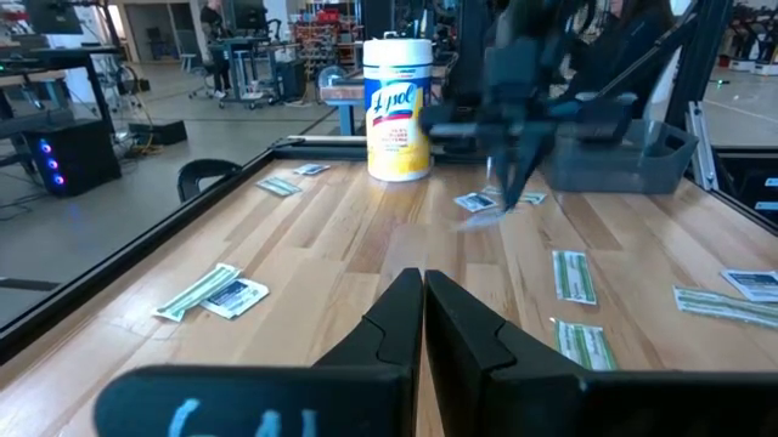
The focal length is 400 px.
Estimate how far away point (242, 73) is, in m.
4.583
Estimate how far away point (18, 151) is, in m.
2.786
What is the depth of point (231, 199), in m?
0.596
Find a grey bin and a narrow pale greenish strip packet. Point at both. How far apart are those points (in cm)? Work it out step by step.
Grey bin: at (641, 165), depth ~ 55.4 cm
Narrow pale greenish strip packet: at (581, 344), depth ~ 31.3 cm
Gap across the image ~ 27.0 cm
Depth gap = 55.4 - 31.3 = 24.1 cm
Total distance = sqrt(gap across the image**2 + depth gap**2) = sqrt(27.0**2 + 24.1**2) = 36.2 cm
